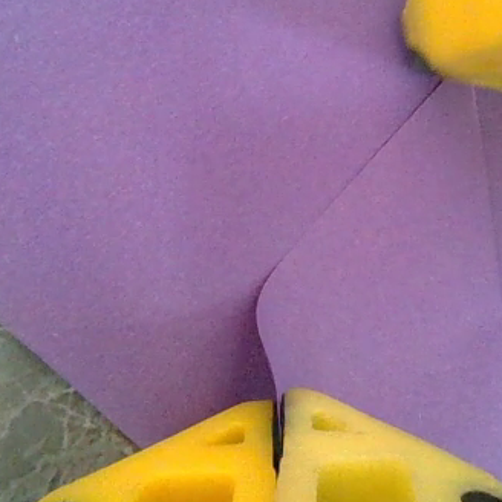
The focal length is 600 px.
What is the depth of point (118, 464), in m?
0.071
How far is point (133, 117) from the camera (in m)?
0.097
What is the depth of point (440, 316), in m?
0.107
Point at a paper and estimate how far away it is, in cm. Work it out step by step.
Location: (103, 66)
Edge pixels: (104, 411), (408, 63)
Size in pixels = sqrt((408 - 104)^2 + (411 - 63)^2) = 462 px
Real size ≈ 8.0 cm
Distance = focal length * real size / size in pixels = 600 * 8.0 / 462 = 10.4 cm
